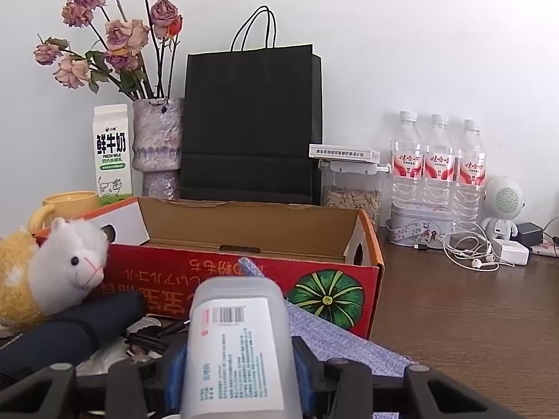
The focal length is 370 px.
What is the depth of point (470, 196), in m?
0.57
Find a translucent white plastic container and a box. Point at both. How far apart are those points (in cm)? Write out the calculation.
Translucent white plastic container: pixel (240, 396), depth ≈ 9.4 cm
Box: pixel (309, 264), depth ≈ 26.8 cm
Gap in the image plane ≈ 6.0 cm
Depth gap = 26.8 − 9.4 = 17.4 cm
Distance = √(gap in the image plane² + depth gap²) = √(6.0² + 17.4²) = 18.4 cm
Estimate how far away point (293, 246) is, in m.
0.50
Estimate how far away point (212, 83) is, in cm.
63.4
